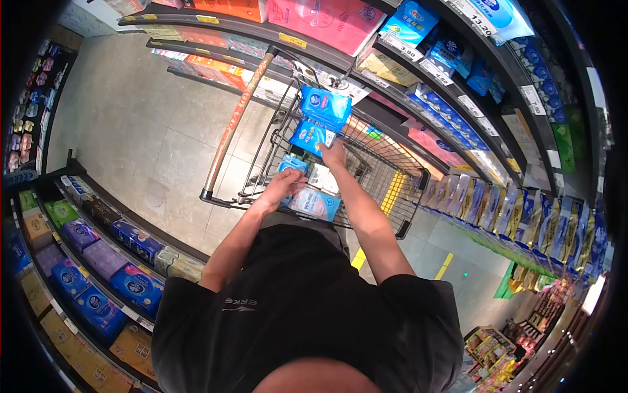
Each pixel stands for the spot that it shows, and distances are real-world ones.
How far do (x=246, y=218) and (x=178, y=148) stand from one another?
4.037 feet

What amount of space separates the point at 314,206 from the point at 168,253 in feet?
3.94

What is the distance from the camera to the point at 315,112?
22.18 inches

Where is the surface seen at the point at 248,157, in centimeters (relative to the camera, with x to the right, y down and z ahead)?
(-44.4, -26.7, 132.8)

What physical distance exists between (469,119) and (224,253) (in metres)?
0.72

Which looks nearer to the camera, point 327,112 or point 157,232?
point 327,112

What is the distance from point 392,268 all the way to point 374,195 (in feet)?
2.44

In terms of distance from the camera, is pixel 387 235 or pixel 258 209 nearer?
pixel 387 235

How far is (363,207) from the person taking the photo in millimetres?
413

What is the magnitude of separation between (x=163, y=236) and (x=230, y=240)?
4.606 ft

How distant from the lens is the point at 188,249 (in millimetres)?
1364

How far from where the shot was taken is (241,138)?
1291mm

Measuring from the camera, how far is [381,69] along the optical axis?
0.48 m

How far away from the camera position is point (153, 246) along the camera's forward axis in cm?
105.9

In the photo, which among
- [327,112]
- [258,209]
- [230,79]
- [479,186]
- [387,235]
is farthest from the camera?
[230,79]

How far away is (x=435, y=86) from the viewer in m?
0.39

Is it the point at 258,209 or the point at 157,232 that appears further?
the point at 157,232

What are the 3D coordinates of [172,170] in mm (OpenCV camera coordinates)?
(-1056, -192, 1245)

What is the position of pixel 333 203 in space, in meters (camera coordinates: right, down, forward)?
(0.065, 0.024, 0.653)

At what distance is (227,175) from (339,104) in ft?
3.37

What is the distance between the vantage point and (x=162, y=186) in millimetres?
1255

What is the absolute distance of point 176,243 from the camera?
1.34 meters

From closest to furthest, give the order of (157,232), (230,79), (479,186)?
(479,186)
(230,79)
(157,232)
